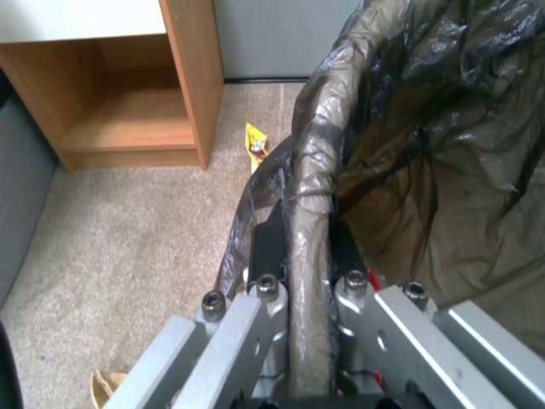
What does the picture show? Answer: A metal gripper is at the rim of a bin lined with a dark translucent plastic bag, with a beige carpet, a wooden cabinet and a small yellow wrapper beyond it.
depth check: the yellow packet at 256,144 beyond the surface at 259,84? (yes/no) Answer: no
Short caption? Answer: Gripper holding a bin bag's rim
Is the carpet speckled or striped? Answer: Speckled
